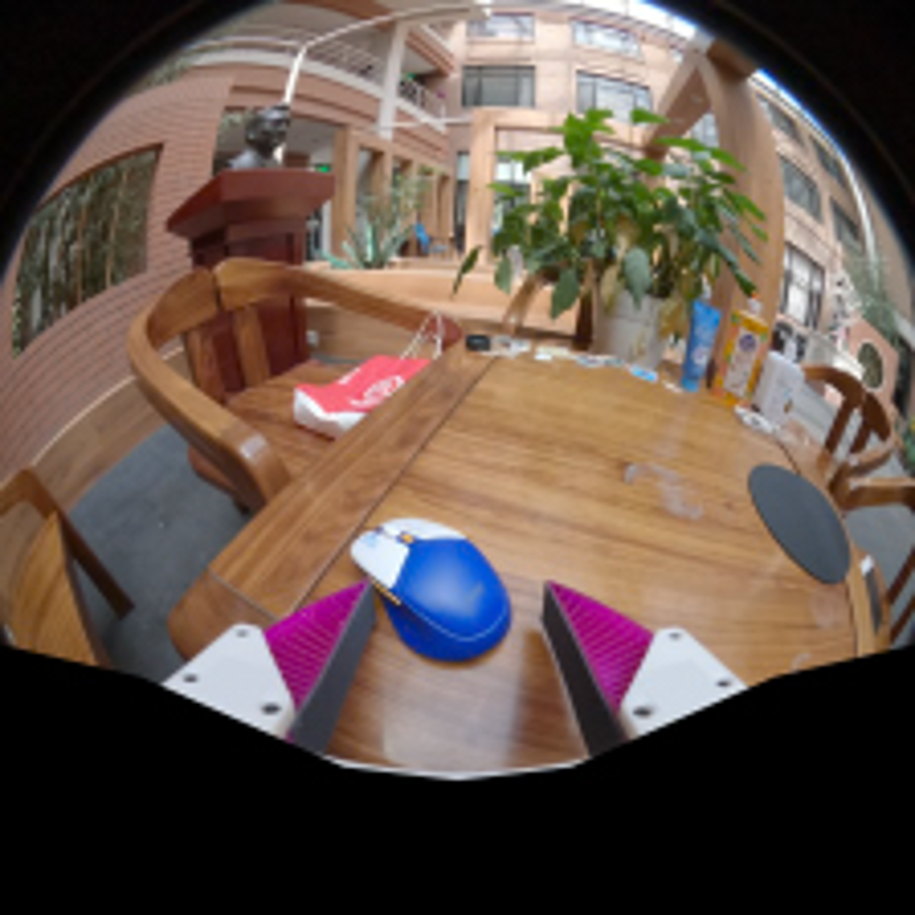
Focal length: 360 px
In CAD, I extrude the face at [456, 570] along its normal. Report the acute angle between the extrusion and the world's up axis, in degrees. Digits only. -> 10
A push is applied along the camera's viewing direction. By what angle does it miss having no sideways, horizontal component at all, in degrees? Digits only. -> 54
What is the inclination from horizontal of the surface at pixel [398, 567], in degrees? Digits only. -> 17
